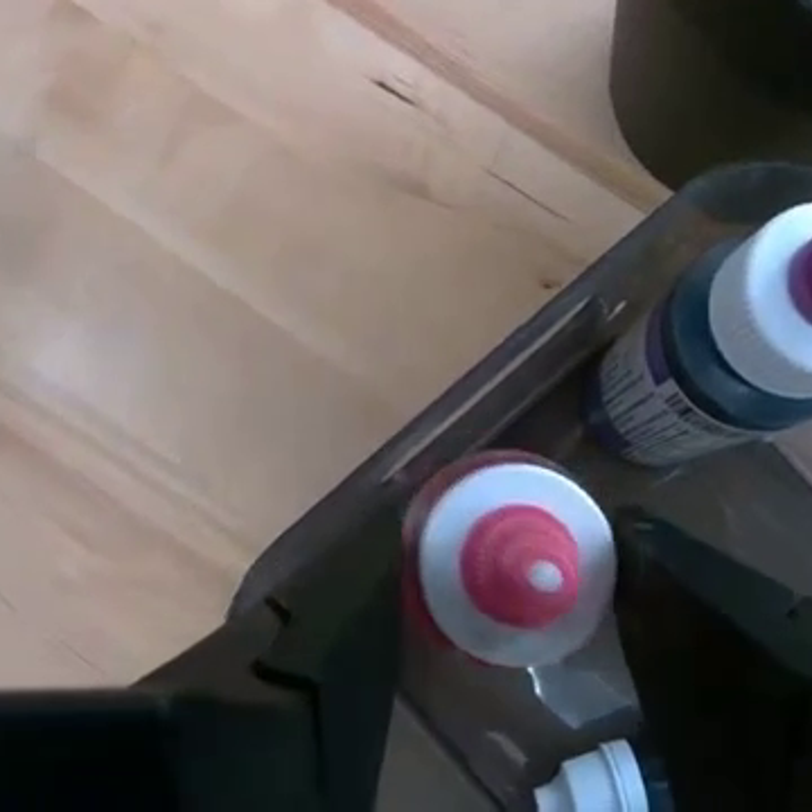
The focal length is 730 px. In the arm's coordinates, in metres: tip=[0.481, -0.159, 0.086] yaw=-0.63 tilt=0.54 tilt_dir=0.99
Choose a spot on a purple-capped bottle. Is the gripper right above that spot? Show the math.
Purple-capped bottle: at (790, 314)
Where the gripper would land: (513, 532)
Gap right in the picture ≈ 0.039 m
Gap up in the picture ≈ 0.030 m
Picture right, in the arm's axes = (cos(yaw), sin(yaw)) = (cos(-0.63), sin(-0.63)) = (0.808, -0.589)
Picture up, in the arm's axes = (-sin(yaw), cos(yaw)) = (0.589, 0.808)
Move = gap right · picture right + gap up · picture up = 0.039 · (0.808, -0.589) + 0.030 · (0.589, 0.808) = (0.049, 0.001) m
Target = tip + move = (0.481, -0.159) + (0.049, 0.001) = (0.530, -0.158) m
Distance to move = √(0.049² + 0.001²) = 0.049 m
Lined up (within 0.02 m)? 0.049 ≥ 0.02, so no
